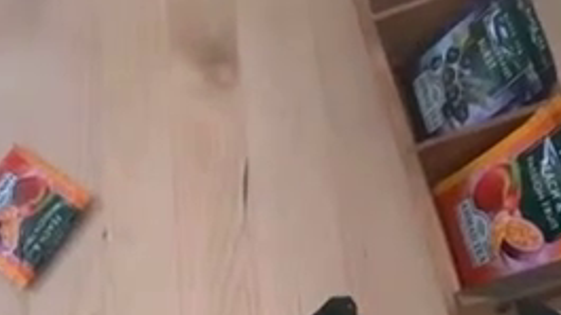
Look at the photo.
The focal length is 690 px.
[request] Could you estimate how far the point at x=187, y=206 is from the camera?
[a] 0.220 m
[b] 0.120 m
[c] 0.403 m
[reply] c
[request] Work out whether the point at x=466, y=311 or the point at x=147, y=77 is the more distant one.
[a] the point at x=466, y=311
[b] the point at x=147, y=77
[reply] b
[request] Tell me how far it is between the point at x=147, y=77 and the point at x=187, y=206.
[a] 0.048 m
[b] 0.098 m
[c] 0.199 m
[reply] b
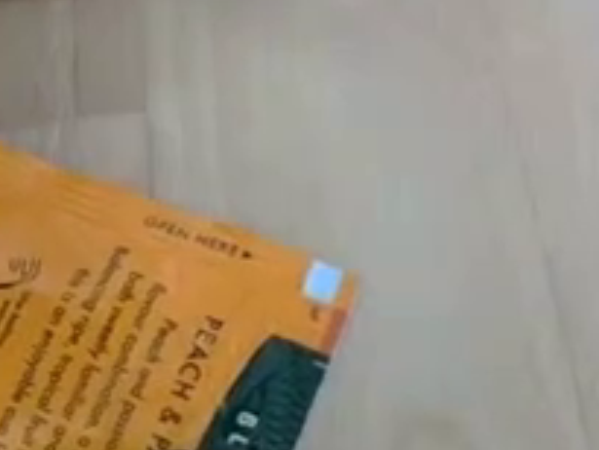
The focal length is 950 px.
[request] Could you estimate how far the point at x=562, y=448 is from the camera?
[a] 0.071 m
[b] 0.167 m
[c] 0.109 m
[reply] c
[request] Tell me how far it is between the point at x=562, y=448 and the point at x=393, y=375.
[a] 0.020 m
[b] 0.031 m
[reply] a
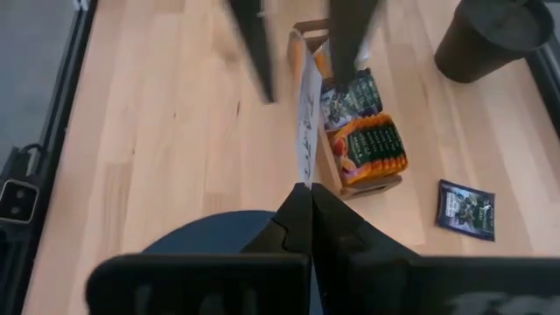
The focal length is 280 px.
[request] Could you estimate how far the point at x=97, y=209 is from the camera?
[a] 0.106 m
[b] 0.350 m
[c] 0.192 m
[d] 0.058 m
[reply] b
[request] Tell me how far it is between the tea sachet near x=350, y=100 and the point at x=97, y=209.
[a] 0.490 m
[b] 0.348 m
[c] 0.692 m
[d] 0.976 m
[reply] b
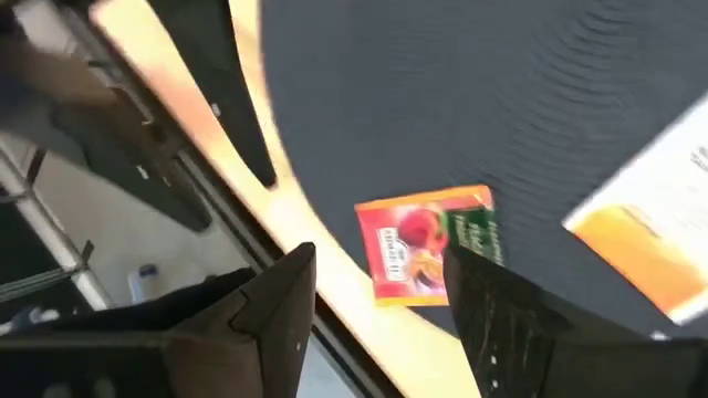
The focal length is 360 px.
[request] Could you estimate how far the point at x=102, y=345 is from the camera?
[a] 0.018 m
[b] 0.033 m
[reply] b
[request] Tell me how far it is between the red-orange sachet near x=426, y=257 and the point at x=470, y=197.
[a] 0.043 m
[b] 0.063 m
[reply] a
